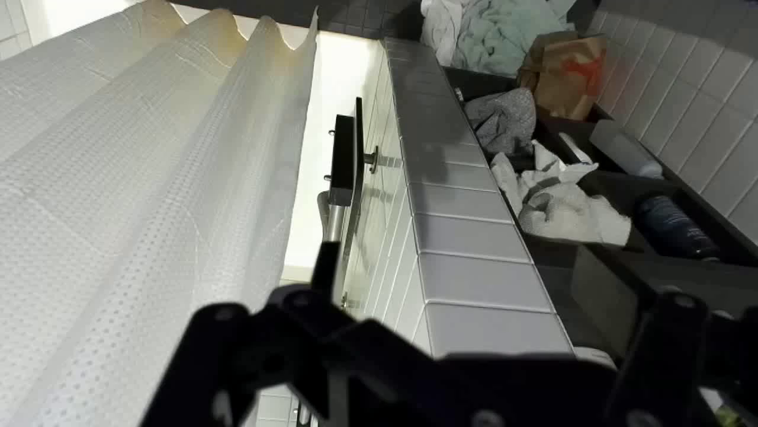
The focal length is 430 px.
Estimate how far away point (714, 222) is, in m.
0.740
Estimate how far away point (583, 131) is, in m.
1.015
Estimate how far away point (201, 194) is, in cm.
55.0
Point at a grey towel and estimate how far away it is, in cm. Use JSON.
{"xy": [501, 113], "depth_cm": 93.9}
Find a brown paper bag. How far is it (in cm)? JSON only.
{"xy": [561, 67], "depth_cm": 104.9}
